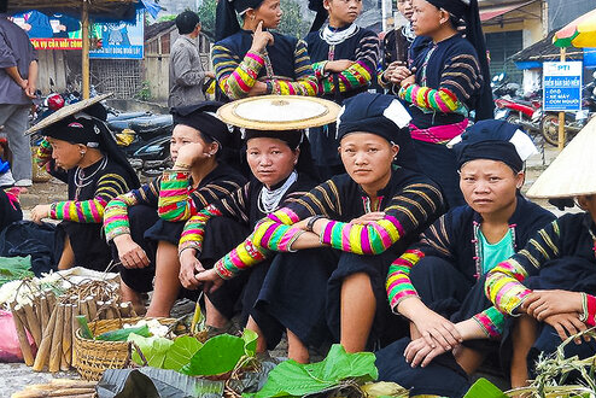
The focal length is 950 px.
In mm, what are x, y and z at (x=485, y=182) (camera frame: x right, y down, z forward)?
(724, -63, 3678)

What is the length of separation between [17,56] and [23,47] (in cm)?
15

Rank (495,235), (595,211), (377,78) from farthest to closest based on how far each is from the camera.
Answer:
(377,78)
(495,235)
(595,211)

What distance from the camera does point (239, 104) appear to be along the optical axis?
4.72 metres

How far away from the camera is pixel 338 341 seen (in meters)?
4.21

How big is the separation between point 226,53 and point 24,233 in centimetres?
213

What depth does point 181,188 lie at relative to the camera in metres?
5.06

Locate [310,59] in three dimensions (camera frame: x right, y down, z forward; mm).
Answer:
(76, -834, 5715)

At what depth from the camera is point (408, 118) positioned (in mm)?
4127

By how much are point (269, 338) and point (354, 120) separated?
1086 mm

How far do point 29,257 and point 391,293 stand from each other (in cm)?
313

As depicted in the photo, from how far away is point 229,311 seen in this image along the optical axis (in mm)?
4758

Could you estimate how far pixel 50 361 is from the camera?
14.9 feet

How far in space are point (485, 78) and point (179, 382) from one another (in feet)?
8.52

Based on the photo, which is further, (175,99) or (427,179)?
(175,99)

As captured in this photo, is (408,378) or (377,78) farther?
(377,78)

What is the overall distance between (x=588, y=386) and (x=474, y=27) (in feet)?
8.95

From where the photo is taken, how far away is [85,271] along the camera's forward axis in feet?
18.2

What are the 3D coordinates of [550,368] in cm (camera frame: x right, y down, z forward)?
(70, 47, 263)

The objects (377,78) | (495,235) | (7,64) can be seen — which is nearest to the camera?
(495,235)

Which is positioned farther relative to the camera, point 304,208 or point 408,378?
point 304,208

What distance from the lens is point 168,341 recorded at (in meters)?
3.91

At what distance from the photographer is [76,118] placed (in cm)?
586
